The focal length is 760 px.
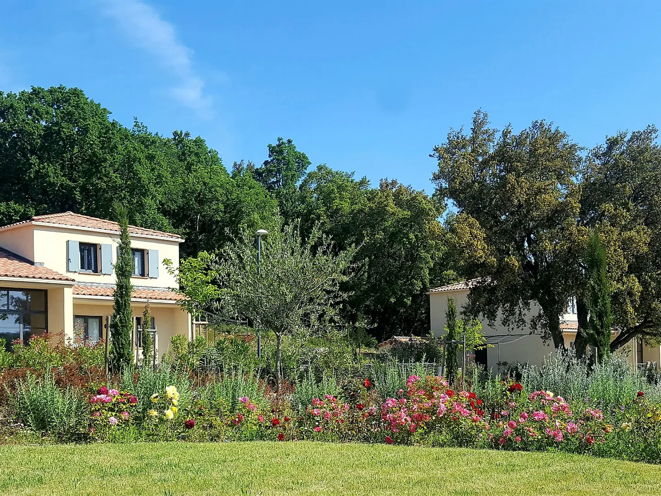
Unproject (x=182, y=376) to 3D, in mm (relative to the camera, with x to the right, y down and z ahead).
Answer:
(-2431, 2115, 12548)

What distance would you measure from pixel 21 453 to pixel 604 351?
15.5 metres

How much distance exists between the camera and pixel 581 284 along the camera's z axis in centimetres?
2466

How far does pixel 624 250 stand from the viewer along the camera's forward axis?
2465 cm

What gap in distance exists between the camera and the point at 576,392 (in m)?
12.1

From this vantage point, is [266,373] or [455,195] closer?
[266,373]

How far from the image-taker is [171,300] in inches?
1167

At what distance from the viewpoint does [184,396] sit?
441 inches

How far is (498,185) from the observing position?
2674 cm

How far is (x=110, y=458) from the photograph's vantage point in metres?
8.85

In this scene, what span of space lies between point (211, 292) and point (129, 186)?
1509 centimetres

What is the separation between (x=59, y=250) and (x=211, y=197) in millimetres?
15389

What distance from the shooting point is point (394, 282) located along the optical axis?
140 ft

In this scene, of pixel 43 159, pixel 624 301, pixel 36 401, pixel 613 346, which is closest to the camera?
pixel 36 401

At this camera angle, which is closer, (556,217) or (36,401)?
(36,401)

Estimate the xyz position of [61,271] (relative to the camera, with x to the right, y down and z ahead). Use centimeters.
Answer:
(-982, 85, 2794)

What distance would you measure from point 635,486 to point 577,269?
18.1 metres

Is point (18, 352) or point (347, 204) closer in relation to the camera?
point (18, 352)

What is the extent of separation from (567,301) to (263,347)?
10.5 meters

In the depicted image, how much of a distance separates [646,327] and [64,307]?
67.1 feet

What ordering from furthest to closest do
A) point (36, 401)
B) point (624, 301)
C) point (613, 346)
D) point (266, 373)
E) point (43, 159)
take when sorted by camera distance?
point (43, 159) > point (613, 346) > point (624, 301) > point (266, 373) > point (36, 401)

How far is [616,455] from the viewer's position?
9373mm

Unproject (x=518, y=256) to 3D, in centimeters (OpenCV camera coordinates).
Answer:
(642, 27, 2587)
